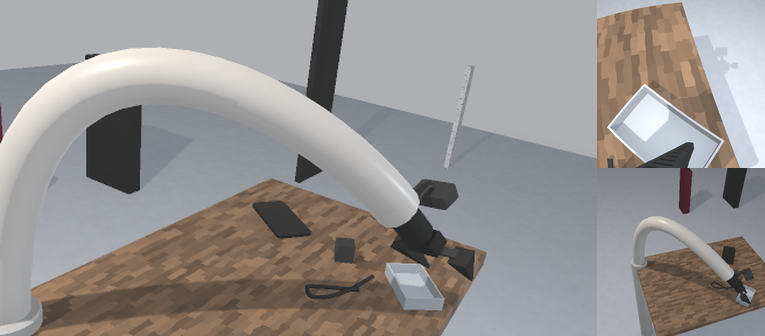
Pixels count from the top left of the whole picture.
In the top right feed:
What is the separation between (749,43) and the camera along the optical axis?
1.246 m

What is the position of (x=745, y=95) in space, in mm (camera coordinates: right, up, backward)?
(424, -76, -1009)

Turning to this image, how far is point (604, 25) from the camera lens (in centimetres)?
26.3

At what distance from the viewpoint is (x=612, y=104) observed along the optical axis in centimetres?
19.0

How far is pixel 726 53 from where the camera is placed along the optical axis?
3.894ft

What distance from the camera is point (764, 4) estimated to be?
1.596m

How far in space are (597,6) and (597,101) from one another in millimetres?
1856

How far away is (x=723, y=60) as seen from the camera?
1.152 meters

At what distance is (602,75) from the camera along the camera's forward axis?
211 millimetres

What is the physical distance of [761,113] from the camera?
94.2 centimetres

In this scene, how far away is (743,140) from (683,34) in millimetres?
826

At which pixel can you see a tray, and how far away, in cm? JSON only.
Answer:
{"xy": [663, 133], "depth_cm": 16.9}

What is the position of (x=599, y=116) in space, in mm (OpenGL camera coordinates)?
(-103, -37, -183)
